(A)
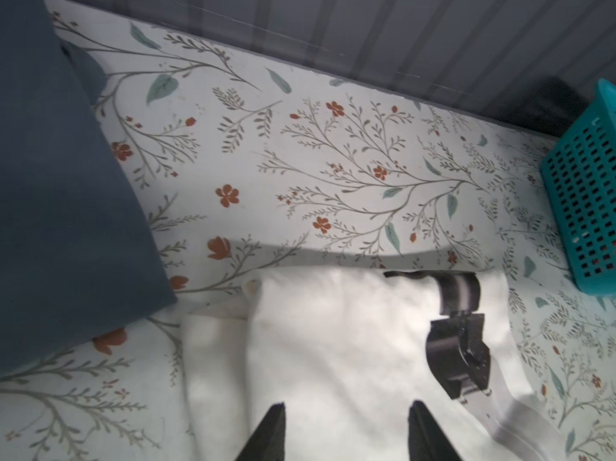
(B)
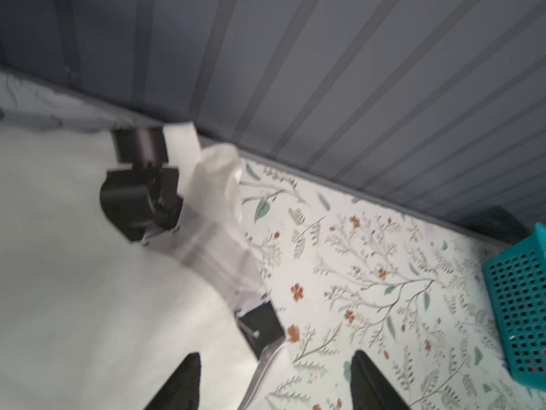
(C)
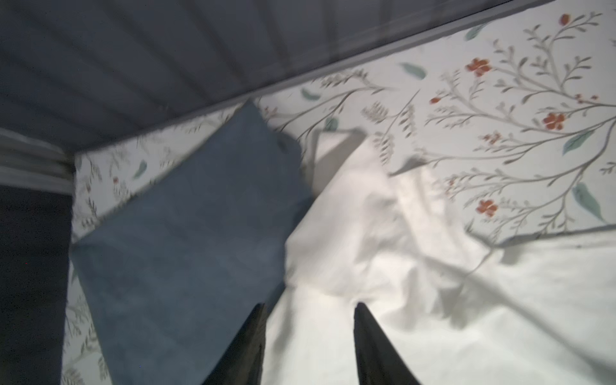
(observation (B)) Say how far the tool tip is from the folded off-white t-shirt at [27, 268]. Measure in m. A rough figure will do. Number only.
0.15

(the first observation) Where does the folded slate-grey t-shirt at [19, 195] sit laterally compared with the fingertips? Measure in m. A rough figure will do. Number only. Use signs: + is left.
0.16

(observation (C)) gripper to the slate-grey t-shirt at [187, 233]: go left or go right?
left

